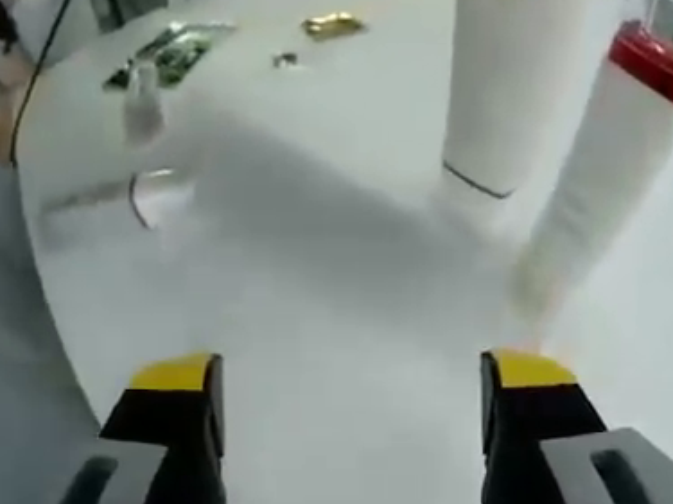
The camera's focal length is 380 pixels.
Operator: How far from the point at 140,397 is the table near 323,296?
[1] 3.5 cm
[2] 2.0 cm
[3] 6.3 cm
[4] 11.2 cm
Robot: 4
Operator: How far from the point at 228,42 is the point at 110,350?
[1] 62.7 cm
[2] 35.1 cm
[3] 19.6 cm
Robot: 2
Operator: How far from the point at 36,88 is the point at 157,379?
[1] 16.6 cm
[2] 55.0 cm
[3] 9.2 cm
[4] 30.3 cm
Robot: 2
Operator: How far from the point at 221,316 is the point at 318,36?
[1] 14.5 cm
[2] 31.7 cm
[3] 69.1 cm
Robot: 2
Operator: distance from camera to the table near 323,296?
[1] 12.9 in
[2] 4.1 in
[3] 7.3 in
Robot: 3
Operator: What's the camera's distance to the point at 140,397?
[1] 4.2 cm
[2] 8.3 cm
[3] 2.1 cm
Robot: 2
